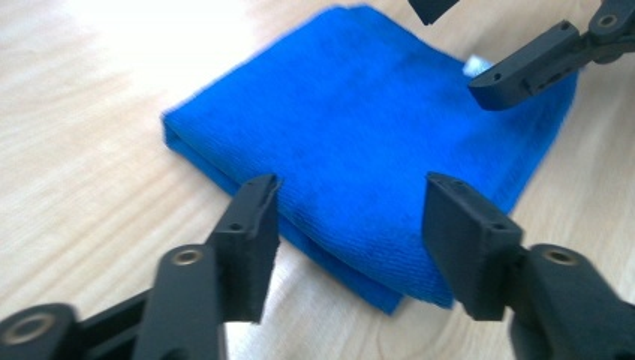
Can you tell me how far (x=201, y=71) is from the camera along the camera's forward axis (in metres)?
0.209

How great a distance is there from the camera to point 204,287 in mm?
58

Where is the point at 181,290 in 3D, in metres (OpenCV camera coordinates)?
(-0.024, 0.020, 0.057)

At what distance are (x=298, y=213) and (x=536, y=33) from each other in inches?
9.55

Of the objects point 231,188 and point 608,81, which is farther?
point 608,81

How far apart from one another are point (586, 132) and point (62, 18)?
362mm

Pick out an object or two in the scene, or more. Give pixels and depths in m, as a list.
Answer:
- cloth [352,150]: 0.151 m

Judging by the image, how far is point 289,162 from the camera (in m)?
0.136

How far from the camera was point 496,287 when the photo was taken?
0.070 m

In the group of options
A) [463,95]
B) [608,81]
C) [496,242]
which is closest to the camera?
[496,242]

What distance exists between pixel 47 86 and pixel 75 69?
1.9cm

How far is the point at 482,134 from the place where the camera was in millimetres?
162

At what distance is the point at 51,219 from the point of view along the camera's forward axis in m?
0.149

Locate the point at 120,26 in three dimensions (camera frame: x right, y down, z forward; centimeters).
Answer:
(-14.4, -11.2, 23.6)

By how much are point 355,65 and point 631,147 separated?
16.0 centimetres

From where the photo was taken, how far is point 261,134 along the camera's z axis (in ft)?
0.484

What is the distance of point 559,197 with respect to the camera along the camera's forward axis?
16.0 centimetres

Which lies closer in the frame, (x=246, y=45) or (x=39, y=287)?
(x=39, y=287)
